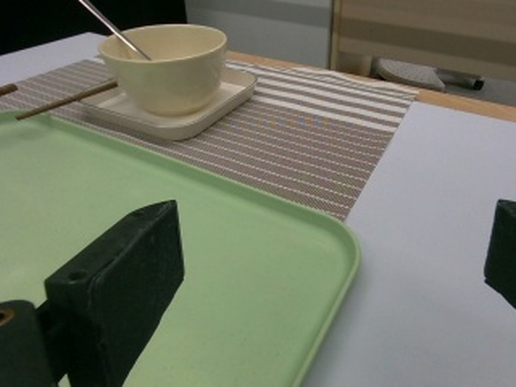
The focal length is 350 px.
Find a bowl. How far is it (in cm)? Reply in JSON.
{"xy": [170, 84], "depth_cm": 31.7}
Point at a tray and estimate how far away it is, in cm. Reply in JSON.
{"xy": [57, 179], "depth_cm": 27.3}
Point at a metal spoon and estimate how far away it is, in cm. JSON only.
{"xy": [128, 42], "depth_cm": 35.7}
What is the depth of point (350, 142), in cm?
33.3
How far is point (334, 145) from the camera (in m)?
0.328
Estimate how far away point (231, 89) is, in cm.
41.6
